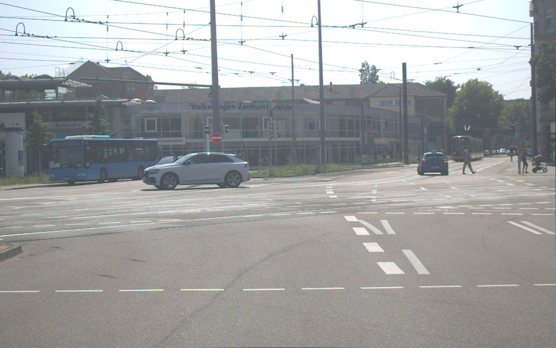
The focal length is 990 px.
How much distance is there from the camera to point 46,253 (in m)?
15.4

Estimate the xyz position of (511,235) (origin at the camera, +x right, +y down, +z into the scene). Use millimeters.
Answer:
(4432, 1223, 18669)

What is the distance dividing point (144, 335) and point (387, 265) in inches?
245

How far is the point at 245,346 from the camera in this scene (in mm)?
8032

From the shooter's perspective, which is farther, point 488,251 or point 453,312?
point 488,251

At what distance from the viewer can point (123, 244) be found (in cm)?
1704

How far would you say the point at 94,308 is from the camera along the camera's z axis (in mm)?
10047

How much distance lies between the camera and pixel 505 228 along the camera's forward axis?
787 inches

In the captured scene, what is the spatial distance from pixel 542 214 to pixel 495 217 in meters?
1.59

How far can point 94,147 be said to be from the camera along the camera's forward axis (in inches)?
2420

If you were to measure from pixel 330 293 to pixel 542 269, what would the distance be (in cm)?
386

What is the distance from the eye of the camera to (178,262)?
14.3 meters

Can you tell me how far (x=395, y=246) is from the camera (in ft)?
55.2

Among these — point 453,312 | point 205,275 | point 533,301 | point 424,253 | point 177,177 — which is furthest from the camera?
point 177,177

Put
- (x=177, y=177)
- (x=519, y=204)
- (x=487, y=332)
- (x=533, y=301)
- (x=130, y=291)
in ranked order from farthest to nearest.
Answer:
(x=177, y=177)
(x=519, y=204)
(x=130, y=291)
(x=533, y=301)
(x=487, y=332)

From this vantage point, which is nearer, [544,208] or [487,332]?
[487,332]

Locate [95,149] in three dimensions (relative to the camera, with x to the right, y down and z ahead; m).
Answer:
(-11.20, -1.27, 61.36)

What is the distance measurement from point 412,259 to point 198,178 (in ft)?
101

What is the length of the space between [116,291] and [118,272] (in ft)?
6.51

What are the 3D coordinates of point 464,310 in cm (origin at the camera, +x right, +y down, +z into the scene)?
(189, 140, 996)

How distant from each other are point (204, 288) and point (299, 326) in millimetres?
2729

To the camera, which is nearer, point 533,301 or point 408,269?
point 533,301

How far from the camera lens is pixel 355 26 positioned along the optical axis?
1237 inches
